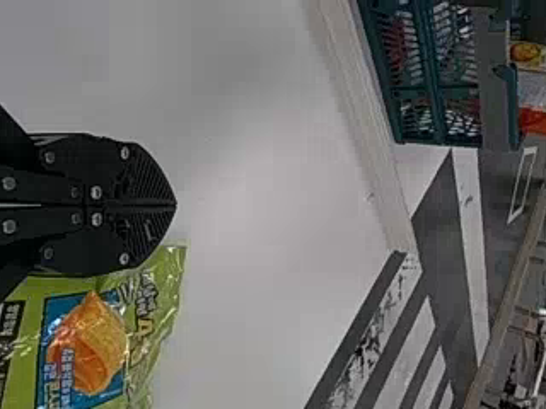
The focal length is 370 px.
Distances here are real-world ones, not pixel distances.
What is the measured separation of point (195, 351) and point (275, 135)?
0.22m

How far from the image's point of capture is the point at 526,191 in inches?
230.51

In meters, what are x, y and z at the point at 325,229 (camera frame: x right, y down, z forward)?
(0.065, 0.030, 0.456)

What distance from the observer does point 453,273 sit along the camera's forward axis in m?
3.55

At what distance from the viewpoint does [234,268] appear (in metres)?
0.36

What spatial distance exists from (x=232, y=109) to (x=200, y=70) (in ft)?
0.14

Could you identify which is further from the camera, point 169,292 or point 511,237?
point 511,237

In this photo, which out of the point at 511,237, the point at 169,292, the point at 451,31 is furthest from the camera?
the point at 511,237

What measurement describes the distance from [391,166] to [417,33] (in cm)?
15.8

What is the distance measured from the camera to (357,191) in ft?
1.64

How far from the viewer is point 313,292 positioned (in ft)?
1.51

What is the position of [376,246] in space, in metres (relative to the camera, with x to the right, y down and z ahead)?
(0.159, 0.064, 0.565)

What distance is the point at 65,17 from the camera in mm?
221

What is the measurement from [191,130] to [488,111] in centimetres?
34.9

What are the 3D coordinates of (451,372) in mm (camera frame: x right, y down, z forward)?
(2083, 1964, 4234)

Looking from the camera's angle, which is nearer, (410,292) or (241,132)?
(241,132)

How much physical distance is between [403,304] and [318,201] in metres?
2.58

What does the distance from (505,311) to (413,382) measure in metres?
3.59

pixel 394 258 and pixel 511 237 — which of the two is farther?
pixel 511 237

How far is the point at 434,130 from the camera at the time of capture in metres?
0.49

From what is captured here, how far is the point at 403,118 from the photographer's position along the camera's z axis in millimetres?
520

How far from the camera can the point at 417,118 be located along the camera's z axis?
0.51 m

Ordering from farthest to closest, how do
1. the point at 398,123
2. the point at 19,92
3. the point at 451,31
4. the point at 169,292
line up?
the point at 398,123 > the point at 451,31 > the point at 169,292 > the point at 19,92
